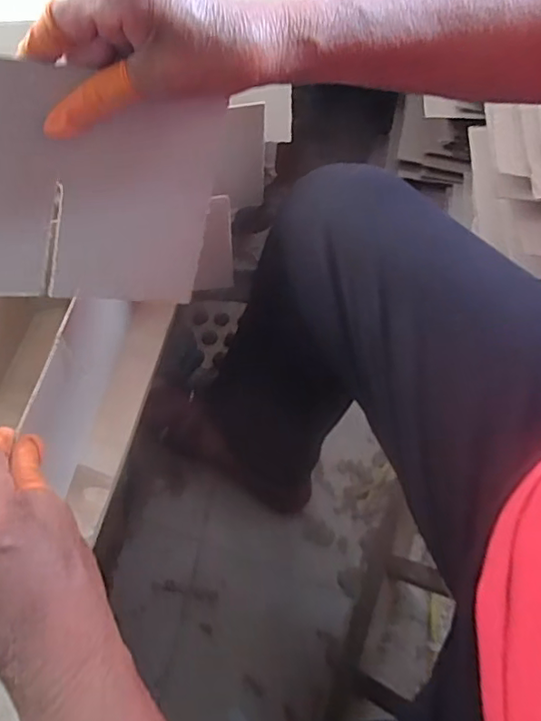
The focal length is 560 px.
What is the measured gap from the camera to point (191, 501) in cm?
78.0

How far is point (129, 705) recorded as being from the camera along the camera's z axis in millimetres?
270

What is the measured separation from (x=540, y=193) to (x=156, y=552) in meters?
0.58

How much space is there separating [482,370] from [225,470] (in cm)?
42.0

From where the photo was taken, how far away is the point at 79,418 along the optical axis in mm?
467

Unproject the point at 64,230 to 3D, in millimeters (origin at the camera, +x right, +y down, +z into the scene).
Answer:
(-116, -73, 294)

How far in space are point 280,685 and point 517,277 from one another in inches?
20.43

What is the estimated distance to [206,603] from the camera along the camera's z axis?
0.75 metres

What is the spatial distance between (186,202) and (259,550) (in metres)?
0.56

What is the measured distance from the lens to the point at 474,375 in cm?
41.5

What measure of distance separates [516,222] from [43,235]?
1.377ft

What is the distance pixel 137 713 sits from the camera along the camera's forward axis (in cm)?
27.1

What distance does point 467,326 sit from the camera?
0.41m

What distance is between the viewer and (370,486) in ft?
2.67

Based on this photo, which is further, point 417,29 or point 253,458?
point 253,458

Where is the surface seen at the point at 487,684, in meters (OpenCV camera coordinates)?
(0.092, 0.136, 0.325)

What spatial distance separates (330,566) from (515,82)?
2.008 feet

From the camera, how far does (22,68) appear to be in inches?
9.00

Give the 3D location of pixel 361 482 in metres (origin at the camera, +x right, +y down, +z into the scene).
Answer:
(0.105, 0.136, 0.814)
